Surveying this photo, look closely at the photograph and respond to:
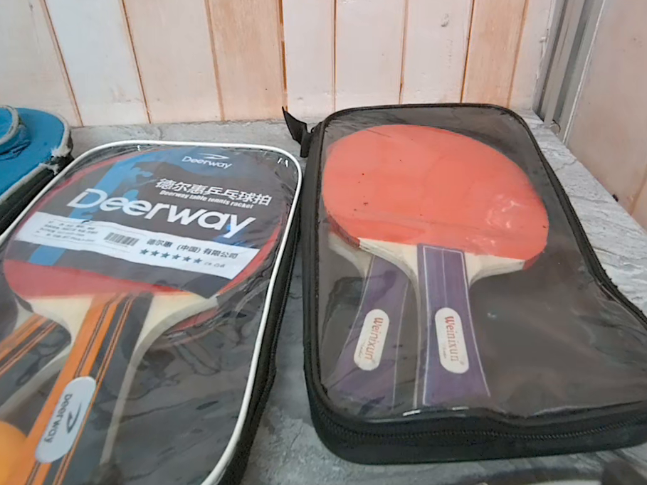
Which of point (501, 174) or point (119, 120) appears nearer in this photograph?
point (501, 174)

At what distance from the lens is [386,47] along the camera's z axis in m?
0.453

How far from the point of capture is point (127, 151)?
373 millimetres

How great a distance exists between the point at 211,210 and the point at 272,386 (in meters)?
0.116

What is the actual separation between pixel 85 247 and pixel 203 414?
132 mm

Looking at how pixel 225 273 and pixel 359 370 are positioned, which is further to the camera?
pixel 225 273

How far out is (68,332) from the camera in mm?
235

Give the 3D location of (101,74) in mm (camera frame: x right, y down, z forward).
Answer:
(-205, -148, 464)

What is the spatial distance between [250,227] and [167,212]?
0.176ft

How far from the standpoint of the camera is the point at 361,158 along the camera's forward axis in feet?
1.138

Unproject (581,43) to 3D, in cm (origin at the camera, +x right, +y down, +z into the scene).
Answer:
(24.8, -17.9, 42.8)

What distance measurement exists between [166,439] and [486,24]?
425mm

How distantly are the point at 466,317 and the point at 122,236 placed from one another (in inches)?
7.72

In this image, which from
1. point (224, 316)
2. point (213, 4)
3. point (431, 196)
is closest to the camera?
point (224, 316)

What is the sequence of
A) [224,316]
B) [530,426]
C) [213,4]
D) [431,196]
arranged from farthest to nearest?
1. [213,4]
2. [431,196]
3. [224,316]
4. [530,426]

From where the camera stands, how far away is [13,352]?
0.228 m

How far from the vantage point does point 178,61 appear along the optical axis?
1.506 ft

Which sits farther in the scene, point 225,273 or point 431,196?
point 431,196

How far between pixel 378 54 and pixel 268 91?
0.113 m

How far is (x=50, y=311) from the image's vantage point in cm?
24.6

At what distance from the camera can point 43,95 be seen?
18.68 inches

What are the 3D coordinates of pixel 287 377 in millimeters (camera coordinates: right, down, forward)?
(-17, 62, 245)

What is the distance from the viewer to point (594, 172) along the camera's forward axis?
43.3 cm
